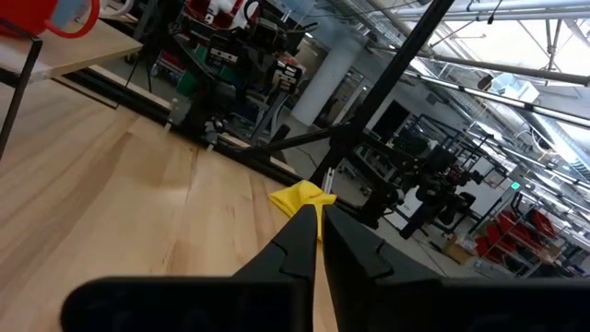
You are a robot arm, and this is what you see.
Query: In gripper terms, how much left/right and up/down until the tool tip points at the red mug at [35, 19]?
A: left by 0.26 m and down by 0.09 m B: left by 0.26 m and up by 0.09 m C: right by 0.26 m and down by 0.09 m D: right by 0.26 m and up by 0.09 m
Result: B
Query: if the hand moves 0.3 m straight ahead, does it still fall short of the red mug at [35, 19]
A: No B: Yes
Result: A
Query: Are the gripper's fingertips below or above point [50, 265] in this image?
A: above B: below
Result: A
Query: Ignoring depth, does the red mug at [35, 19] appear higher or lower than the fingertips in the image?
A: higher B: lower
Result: A
